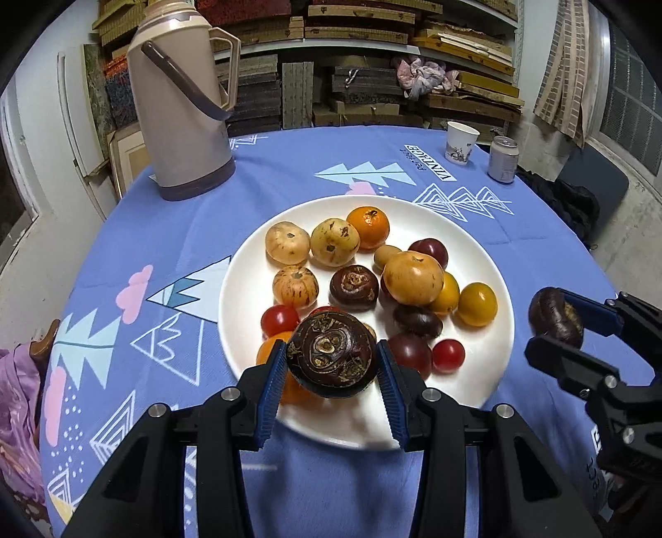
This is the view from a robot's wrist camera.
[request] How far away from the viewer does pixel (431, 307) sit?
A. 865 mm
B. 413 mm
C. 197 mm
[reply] C
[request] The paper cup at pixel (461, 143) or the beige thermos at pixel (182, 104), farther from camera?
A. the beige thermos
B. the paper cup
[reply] B
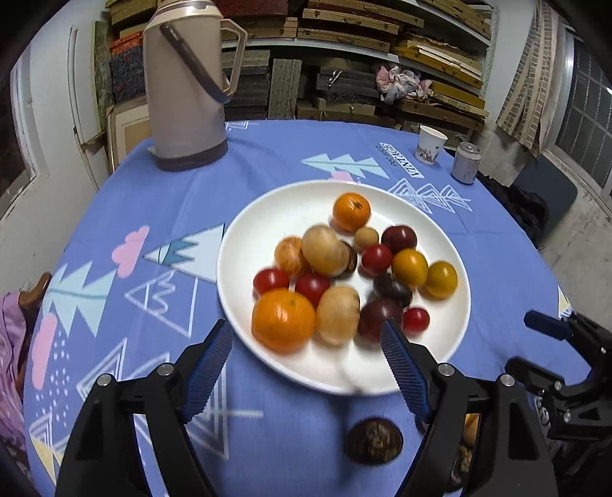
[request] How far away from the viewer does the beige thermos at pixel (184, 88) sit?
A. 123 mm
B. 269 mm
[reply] B
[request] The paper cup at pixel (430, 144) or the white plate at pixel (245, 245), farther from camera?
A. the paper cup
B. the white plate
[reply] A
